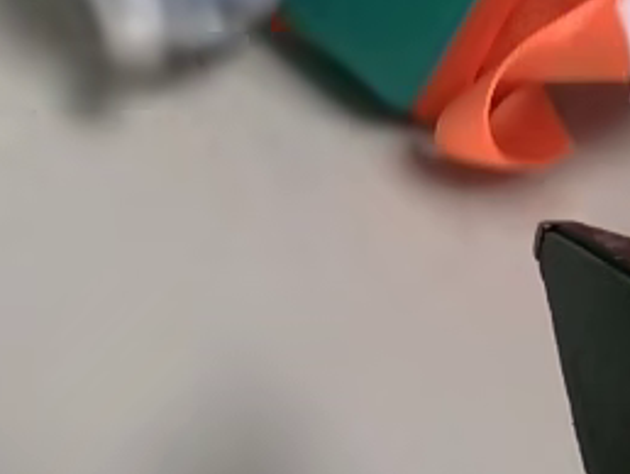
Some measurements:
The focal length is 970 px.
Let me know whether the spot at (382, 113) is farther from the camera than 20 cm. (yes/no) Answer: Yes.
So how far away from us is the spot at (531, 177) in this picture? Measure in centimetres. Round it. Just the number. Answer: 30
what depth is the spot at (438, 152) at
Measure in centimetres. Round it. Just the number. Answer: 29
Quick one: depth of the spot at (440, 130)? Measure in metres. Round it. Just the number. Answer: 0.28
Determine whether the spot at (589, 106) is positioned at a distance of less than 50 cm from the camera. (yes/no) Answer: Yes.
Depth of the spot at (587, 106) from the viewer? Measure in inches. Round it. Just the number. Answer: 13
